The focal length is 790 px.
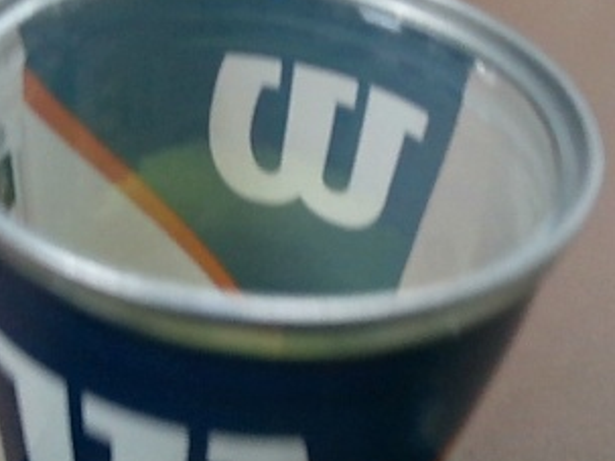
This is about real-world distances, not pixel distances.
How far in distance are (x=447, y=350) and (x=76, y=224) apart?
6.8 centimetres

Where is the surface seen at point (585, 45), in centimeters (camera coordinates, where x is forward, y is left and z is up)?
(57.6, -20.0, 13.3)

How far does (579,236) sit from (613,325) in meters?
0.061

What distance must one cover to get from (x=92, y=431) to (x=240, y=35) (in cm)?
7.3

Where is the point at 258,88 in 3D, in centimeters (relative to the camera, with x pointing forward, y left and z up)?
(14.0, 0.9, 2.5)

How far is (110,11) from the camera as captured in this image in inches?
4.94

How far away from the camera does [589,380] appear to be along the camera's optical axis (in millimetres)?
335

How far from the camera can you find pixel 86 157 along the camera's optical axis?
0.428ft

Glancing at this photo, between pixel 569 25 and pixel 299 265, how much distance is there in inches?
20.16

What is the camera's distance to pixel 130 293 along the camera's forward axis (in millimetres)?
80

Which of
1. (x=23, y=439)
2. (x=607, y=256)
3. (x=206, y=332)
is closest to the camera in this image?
(x=206, y=332)

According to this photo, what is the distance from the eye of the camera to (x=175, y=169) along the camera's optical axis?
0.143 meters

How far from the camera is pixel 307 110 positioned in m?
0.142

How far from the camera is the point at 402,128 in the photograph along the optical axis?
0.452 ft

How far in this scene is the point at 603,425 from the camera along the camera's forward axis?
0.319 meters

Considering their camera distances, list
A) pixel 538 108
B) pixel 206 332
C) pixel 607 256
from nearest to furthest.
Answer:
pixel 206 332, pixel 538 108, pixel 607 256

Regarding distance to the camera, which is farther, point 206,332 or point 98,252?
point 98,252

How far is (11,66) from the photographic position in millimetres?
114

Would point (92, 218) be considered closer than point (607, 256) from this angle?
Yes

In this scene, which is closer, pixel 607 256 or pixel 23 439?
pixel 23 439

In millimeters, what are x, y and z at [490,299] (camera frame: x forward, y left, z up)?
(99, -23, -9)

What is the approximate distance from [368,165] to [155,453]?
0.230 ft

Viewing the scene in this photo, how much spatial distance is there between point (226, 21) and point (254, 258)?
46mm
